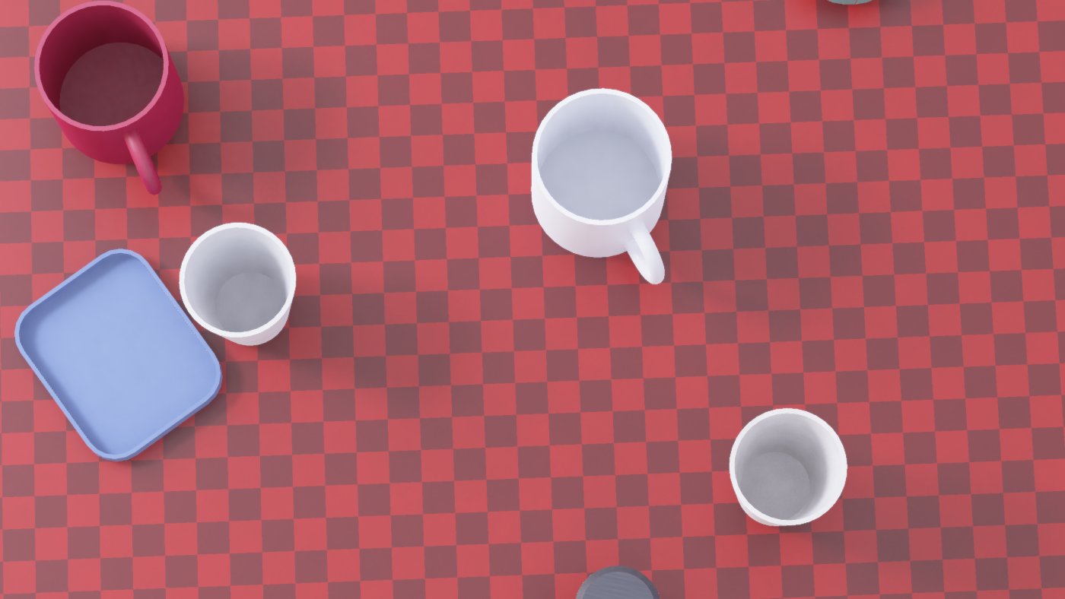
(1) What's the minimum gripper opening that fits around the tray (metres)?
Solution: I'd say 0.10 metres.
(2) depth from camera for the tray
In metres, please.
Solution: Estimated at 2.21 metres.
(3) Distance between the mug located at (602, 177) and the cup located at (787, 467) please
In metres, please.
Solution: roughly 0.23 metres
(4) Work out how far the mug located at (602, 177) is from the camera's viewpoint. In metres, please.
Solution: 2.23 metres from the camera.
